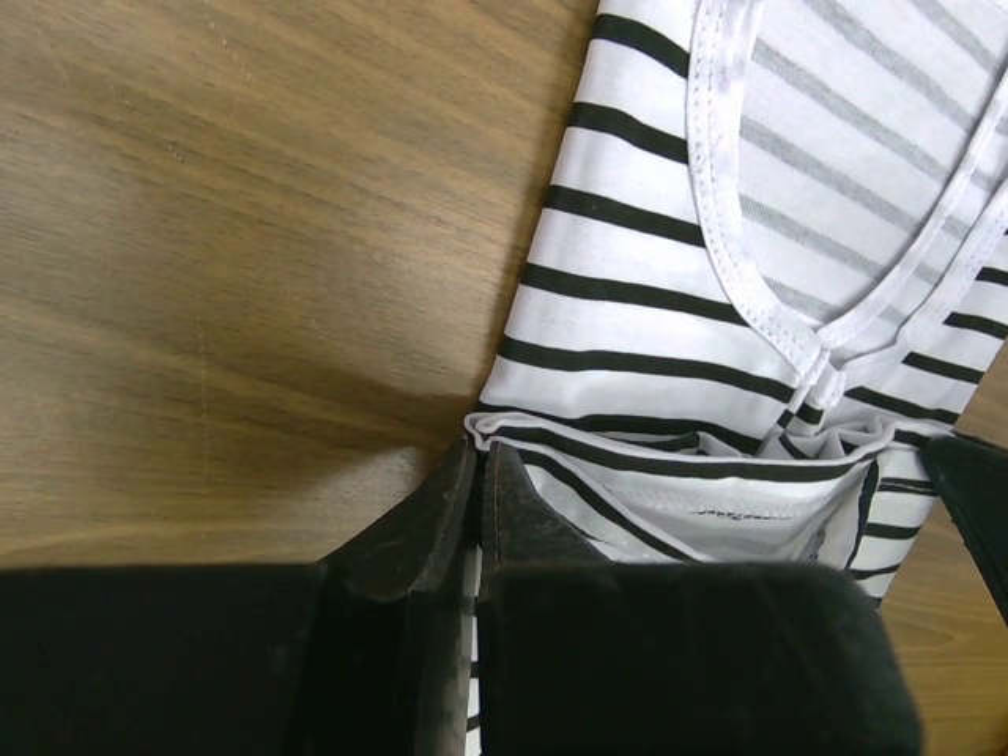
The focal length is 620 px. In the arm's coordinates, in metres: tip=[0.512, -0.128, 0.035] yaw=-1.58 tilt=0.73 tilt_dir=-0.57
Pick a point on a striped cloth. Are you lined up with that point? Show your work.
Striped cloth: pixel (761, 303)
Where the gripper would land if lowered straight down: (467, 439)
Error right in the picture: about 0.089 m
Error up in the picture: about 0.030 m
Picture right, in the arm's axes = (cos(yaw), sin(yaw)) = (cos(-1.58), sin(-1.58)) = (-0.009, -1.000)
Picture up, in the arm's axes = (-sin(yaw), cos(yaw)) = (1.000, -0.009)
Move = error right * picture right + error up * picture up = 0.089 * (-0.009, -1.000) + 0.030 * (1.000, -0.009) = (0.029, -0.089) m
Target = tip + move = (0.512, -0.128) + (0.029, -0.089) = (0.541, -0.217) m
Length of the move = sqrt(0.029^2 + (-0.089)^2) = 0.094 m
Lined up (within 0.02 m)? 0.094 >= 0.02, so no
